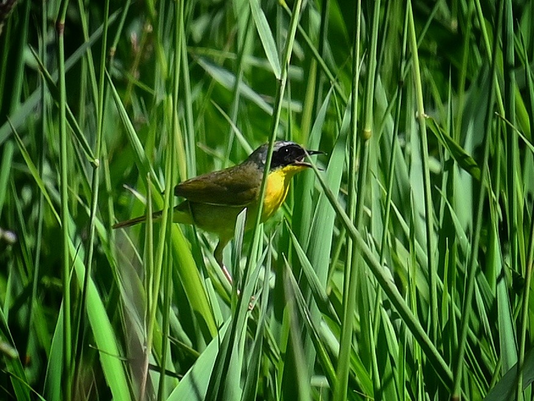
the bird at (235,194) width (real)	34 mm
